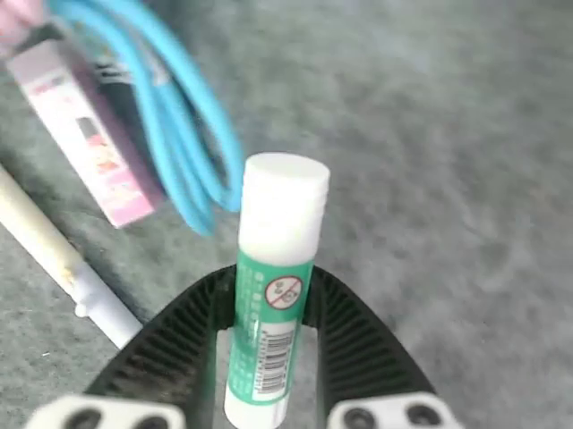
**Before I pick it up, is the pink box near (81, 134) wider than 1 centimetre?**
Yes.

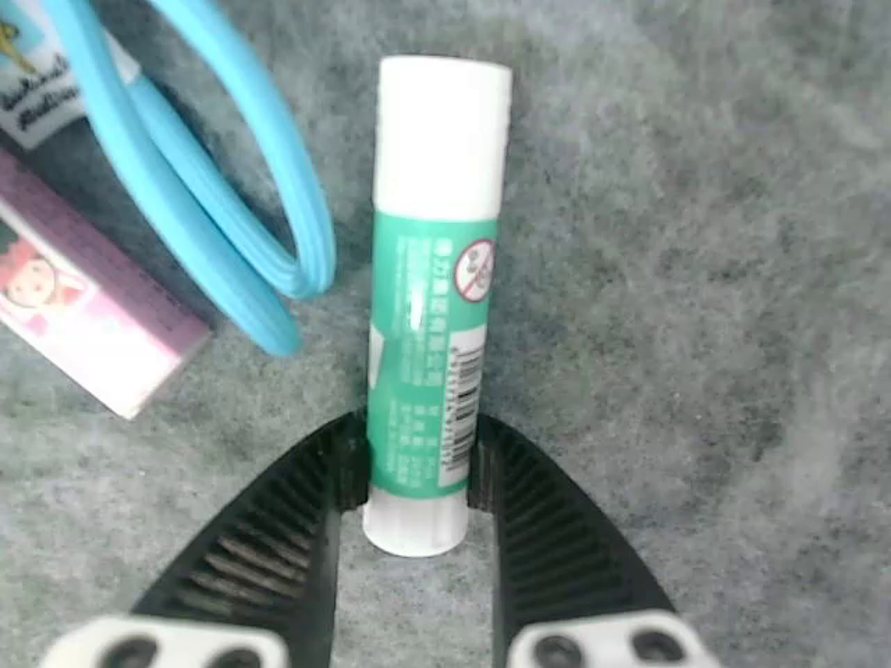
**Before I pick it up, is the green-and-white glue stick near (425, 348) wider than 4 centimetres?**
No.

